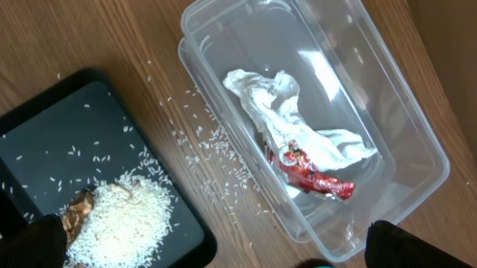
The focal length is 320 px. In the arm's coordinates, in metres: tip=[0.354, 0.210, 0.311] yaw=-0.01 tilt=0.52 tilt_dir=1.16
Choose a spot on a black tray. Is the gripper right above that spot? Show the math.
Black tray: pixel (75, 116)
Going straight down, the gripper lands at: (163, 151)
Gap right in the picture ~ -0.106 m
Gap up in the picture ~ 0.044 m
Picture right, in the arm's axes = (cos(yaw), sin(yaw)) = (cos(-0.01), sin(-0.01)) = (1.000, -0.010)
Picture up, in the arm's axes = (-sin(yaw), cos(yaw)) = (0.010, 1.000)
Move = gap right * picture right + gap up * picture up = -0.106 * (1.000, -0.010) + 0.044 * (0.010, 1.000) = (-0.106, 0.045) m
Goal = tip + move = (0.354, 0.210) + (-0.106, 0.045) = (0.248, 0.255) m
Length of the move = sqrt((-0.106)**2 + 0.045**2) = 0.115 m
Lined up (within 0.02 m)? 0.115 >= 0.02, so no
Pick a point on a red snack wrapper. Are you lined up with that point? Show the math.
Red snack wrapper: pixel (306, 178)
Going straight down, the gripper lands at: (163, 151)
Gap right in the picture ~ 0.178 m
Gap up in the picture ~ -0.032 m
Picture right, in the arm's axes = (cos(yaw), sin(yaw)) = (cos(-0.01), sin(-0.01)) = (1.000, -0.010)
Picture up, in the arm's axes = (-sin(yaw), cos(yaw)) = (0.010, 1.000)
Move = gap right * picture right + gap up * picture up = 0.178 * (1.000, -0.010) + (-0.032) * (0.010, 1.000) = (0.178, -0.034) m
Goal = tip + move = (0.354, 0.210) + (0.178, -0.034) = (0.532, 0.176) m
Length of the move = sqrt(0.178**2 + (-0.034)**2) = 0.181 m
Lined up (within 0.02 m)? 0.181 >= 0.02, so no
